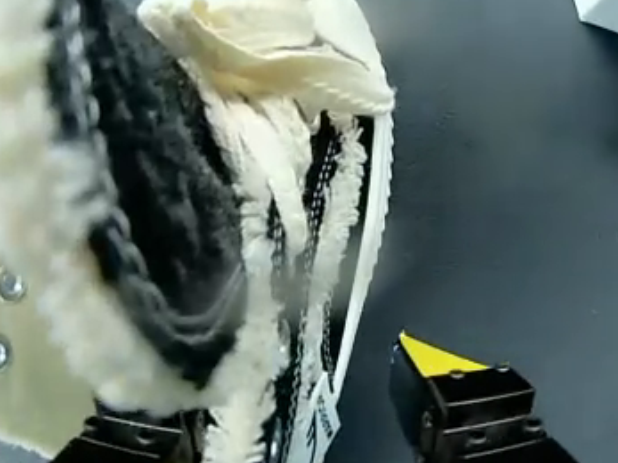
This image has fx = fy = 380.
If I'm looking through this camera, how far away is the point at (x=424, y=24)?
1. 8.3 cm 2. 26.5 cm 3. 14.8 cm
3.
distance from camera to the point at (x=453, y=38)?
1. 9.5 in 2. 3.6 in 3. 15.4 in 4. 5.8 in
4.
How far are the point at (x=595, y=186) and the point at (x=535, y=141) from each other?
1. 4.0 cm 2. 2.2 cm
1.
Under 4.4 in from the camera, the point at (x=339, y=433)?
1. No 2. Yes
1.
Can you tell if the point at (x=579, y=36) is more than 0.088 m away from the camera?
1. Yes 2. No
1.
